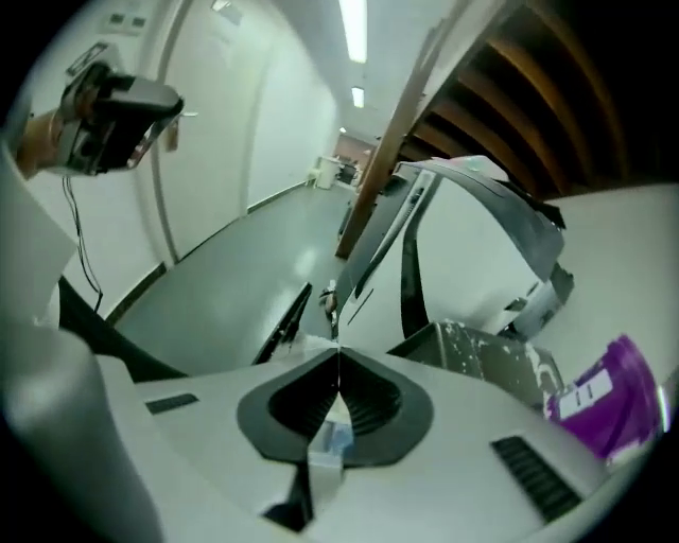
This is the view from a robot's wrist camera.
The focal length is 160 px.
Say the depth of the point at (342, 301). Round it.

83 cm

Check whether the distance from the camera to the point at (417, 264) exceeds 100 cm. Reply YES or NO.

NO

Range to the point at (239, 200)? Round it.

157 cm

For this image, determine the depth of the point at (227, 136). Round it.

95 cm

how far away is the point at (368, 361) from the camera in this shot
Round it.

9 cm

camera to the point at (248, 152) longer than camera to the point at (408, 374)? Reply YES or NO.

YES

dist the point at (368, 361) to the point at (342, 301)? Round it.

76 cm

